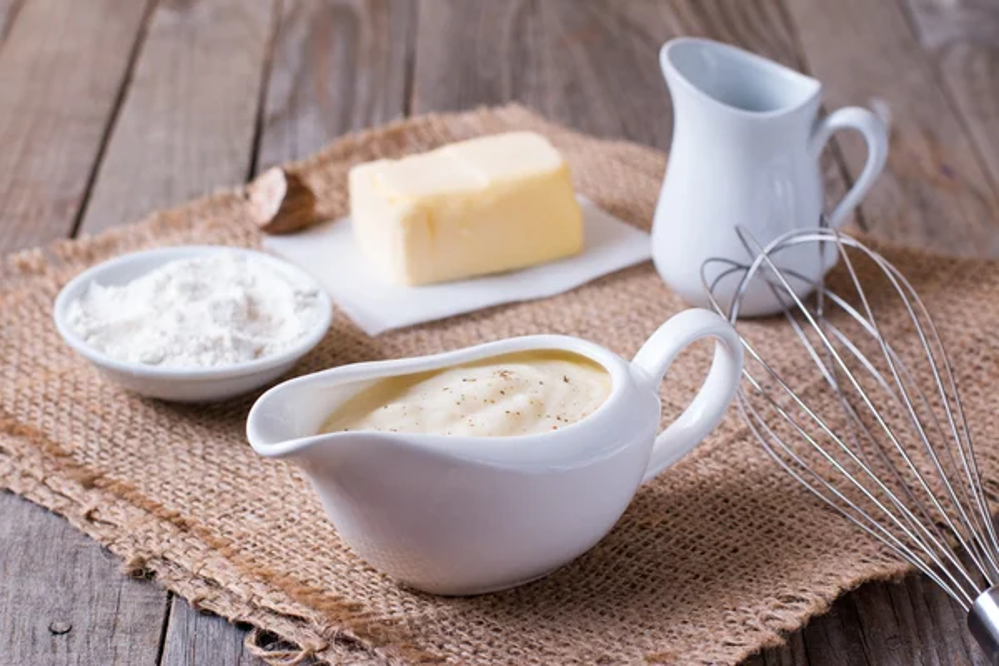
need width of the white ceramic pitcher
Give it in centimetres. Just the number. 10.2
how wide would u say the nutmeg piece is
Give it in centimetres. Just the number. 2.8
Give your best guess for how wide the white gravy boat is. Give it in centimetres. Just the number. 7.7
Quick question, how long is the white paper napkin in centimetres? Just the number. 16.4
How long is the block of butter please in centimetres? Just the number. 9.5
